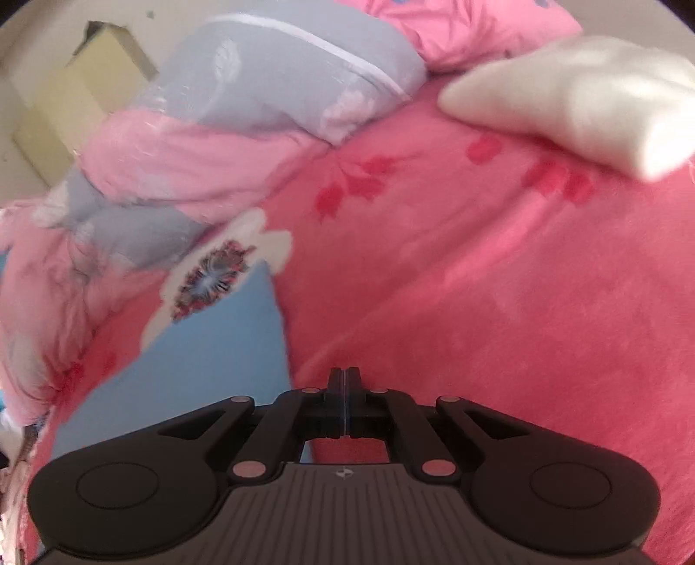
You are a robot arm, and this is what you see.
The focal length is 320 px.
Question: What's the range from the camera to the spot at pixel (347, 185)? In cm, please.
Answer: Approx. 34.0 cm

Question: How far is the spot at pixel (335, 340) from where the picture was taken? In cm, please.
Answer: Approx. 18.9 cm

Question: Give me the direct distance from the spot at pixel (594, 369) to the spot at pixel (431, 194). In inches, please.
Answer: Approx. 7.7 in

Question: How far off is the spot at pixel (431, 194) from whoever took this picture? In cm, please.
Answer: Approx. 25.8 cm

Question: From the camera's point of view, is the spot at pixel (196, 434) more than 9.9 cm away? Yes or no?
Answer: No

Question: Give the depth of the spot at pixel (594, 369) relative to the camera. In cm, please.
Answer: Approx. 10.6 cm

